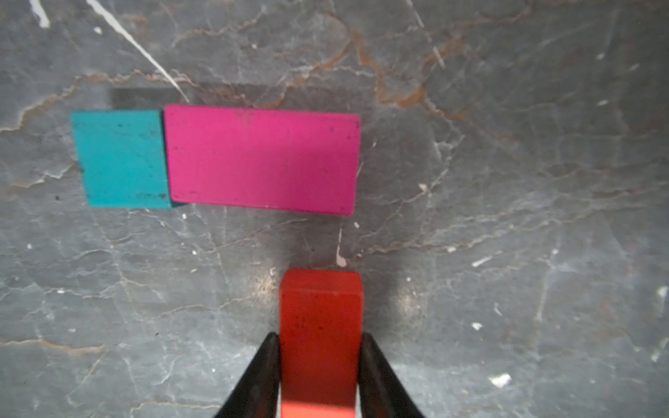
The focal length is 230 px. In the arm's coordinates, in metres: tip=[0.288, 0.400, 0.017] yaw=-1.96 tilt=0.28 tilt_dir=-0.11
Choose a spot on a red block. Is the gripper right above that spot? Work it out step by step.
Red block: at (321, 325)
Going straight down, the gripper lands at: (326, 343)
Offset right in the image ≈ -0.001 m
Offset up in the image ≈ 0.017 m
Image right, in the arm's axes = (cos(yaw), sin(yaw)) = (cos(-1.96), sin(-1.96)) = (-0.379, -0.925)
Image up, in the arm's axes = (-sin(yaw), cos(yaw)) = (0.925, -0.379)
Move = offset right * image right + offset up * image up = -0.001 * (-0.379, -0.925) + 0.017 * (0.925, -0.379) = (0.016, -0.006) m
Target = tip + move = (0.288, 0.400) + (0.016, -0.006) = (0.304, 0.394) m
Length of the move = sqrt(0.016^2 + (-0.006)^2) = 0.017 m
Lined up (within 0.02 m)? 0.017 < 0.02, so yes
